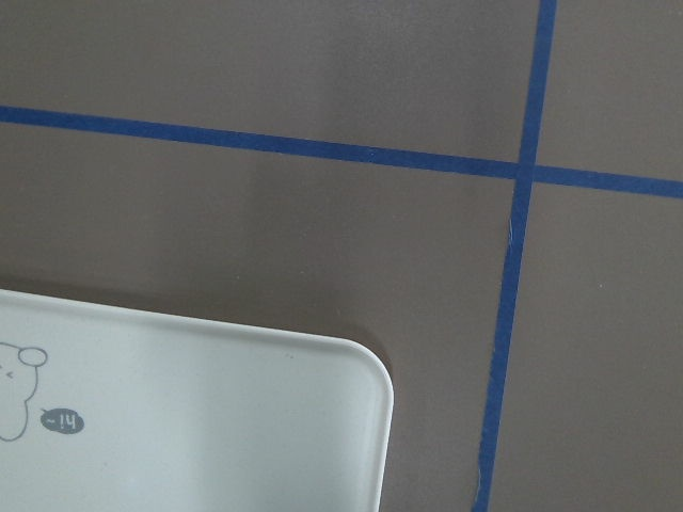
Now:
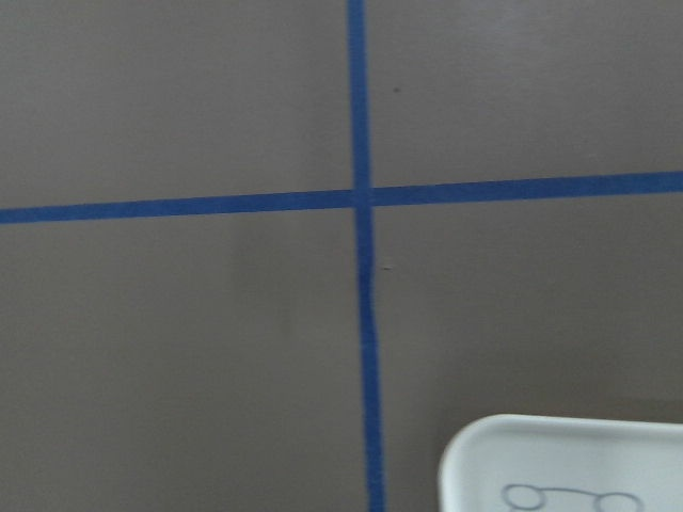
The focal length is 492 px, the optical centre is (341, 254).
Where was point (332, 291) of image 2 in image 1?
out of view
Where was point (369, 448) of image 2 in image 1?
out of view
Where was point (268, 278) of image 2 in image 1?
out of view
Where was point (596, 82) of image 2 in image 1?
[73, 39]
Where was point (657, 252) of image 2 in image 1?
[96, 177]
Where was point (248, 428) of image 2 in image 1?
out of view
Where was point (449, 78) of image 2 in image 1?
out of view
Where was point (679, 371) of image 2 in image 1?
[98, 266]
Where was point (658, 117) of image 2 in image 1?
[112, 75]
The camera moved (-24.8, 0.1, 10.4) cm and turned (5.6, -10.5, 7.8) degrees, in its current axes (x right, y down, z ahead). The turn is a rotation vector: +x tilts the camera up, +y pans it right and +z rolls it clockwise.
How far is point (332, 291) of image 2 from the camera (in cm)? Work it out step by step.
Match in image 1: out of view, so can't triangulate
Depth by eye ≈ 26.9 cm
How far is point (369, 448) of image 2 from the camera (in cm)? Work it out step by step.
Match in image 1: out of view, so can't triangulate
Depth by eye ≈ 26.1 cm
